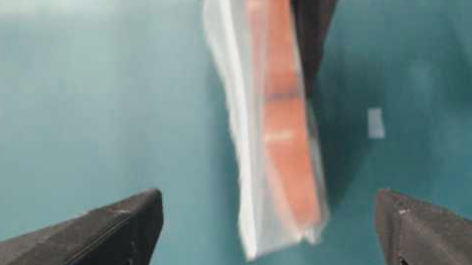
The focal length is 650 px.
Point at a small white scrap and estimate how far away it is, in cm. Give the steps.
Location: (376, 124)
Edges: (376, 107), (376, 139)
Apparent span = 139 - 107 = 32 px
Actual span ≈ 2.0 cm
Distance from the camera = focal length * actual span / apparent span = 650 * 2.0 / 32 = 40.6 cm
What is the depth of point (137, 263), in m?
0.14
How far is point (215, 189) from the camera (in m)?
0.40
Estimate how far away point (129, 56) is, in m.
0.42
